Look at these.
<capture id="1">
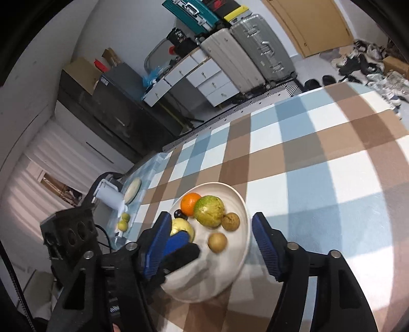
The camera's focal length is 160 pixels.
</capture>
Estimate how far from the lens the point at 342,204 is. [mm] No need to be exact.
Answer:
approx. 131 mm
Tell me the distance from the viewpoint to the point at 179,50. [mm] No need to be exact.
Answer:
approx. 1229 mm
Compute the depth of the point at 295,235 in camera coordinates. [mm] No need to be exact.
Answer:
approx. 155 mm
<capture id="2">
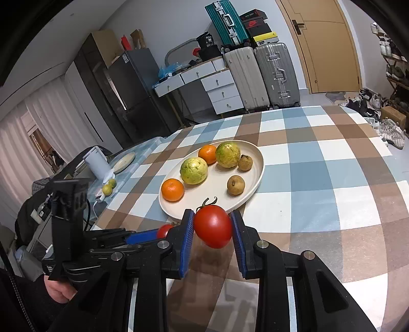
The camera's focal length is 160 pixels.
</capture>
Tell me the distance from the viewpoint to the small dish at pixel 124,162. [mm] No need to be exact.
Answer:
approx. 910 mm
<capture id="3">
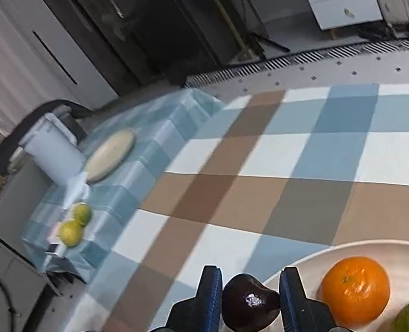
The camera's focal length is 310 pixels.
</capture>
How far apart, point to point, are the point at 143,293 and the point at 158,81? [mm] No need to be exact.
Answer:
approx. 2487 mm
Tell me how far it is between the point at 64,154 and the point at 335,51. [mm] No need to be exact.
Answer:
approx. 1375 mm
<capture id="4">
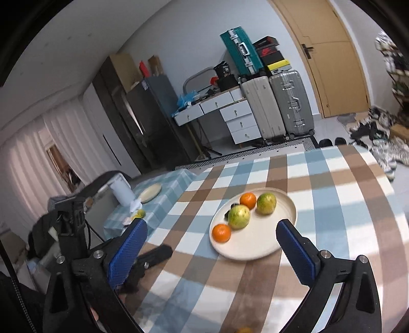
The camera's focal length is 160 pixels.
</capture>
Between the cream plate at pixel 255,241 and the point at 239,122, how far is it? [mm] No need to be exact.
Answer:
approx. 1689 mm
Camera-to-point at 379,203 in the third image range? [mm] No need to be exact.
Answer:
approx. 209 mm
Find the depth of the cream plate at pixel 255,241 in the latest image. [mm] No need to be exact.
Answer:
approx. 296 mm
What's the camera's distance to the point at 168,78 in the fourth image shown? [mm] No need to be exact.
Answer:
approx. 2140 mm
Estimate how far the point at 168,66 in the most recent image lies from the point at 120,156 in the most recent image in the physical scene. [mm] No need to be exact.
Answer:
approx. 2121 mm
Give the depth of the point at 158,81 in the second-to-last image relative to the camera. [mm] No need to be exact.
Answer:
approx. 2591 mm
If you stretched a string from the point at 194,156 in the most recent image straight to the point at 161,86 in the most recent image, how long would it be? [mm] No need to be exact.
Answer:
approx. 1226 mm
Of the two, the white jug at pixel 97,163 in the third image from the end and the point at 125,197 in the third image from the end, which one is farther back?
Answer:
the white jug at pixel 97,163 in the third image from the end
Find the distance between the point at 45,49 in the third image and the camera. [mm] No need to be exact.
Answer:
approx. 2914 mm
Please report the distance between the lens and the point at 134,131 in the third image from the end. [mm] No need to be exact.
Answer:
approx. 2437 mm
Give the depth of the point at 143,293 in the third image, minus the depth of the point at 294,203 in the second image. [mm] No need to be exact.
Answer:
96 mm
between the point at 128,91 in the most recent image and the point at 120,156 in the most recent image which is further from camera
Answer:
the point at 120,156 in the most recent image
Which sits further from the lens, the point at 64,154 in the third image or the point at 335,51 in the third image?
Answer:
the point at 335,51 in the third image
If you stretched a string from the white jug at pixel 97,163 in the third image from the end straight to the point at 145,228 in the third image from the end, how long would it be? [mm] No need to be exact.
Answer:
approx. 995 mm
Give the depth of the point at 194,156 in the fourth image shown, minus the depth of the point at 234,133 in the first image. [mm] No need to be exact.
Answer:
2034 mm
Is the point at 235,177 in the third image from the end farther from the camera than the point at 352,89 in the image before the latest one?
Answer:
no
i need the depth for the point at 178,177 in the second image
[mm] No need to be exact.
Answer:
approx. 329 mm
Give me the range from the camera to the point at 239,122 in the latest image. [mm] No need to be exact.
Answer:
approx. 1779 mm
